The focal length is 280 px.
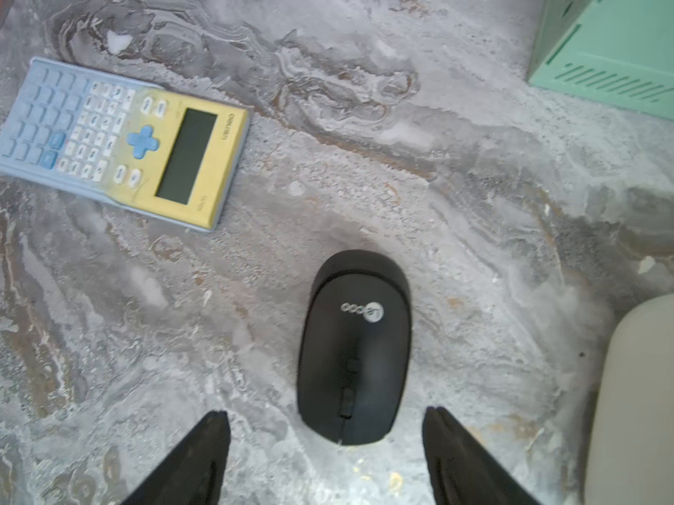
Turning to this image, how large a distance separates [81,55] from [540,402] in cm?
37.9

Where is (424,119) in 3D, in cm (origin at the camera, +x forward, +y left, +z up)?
(19.4, -5.8, 8.3)

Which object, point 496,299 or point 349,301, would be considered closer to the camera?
point 349,301

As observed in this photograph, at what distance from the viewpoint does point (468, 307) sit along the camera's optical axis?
0.172 meters

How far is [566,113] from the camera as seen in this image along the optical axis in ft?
0.630

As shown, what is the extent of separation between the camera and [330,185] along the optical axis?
18.7 centimetres

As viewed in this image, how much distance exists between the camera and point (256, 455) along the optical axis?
0.159 meters

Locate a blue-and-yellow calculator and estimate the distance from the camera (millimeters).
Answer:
(117,142), 177 millimeters

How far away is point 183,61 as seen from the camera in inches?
8.10

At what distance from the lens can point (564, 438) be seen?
0.158 metres

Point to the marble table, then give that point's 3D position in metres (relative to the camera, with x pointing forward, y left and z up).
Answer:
(498, 219), at (0.181, -0.100, 0.019)

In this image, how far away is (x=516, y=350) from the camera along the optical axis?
0.548 ft

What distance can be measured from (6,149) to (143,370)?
0.538 feet

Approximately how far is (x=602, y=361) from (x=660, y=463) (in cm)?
6.1

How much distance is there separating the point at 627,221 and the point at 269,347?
0.228 metres

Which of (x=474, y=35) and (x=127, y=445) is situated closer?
(x=127, y=445)

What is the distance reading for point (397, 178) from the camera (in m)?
0.187

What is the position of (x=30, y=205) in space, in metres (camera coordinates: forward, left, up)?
(0.188, 0.213, 0.031)

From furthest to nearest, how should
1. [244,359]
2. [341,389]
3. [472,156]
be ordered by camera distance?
[472,156], [244,359], [341,389]
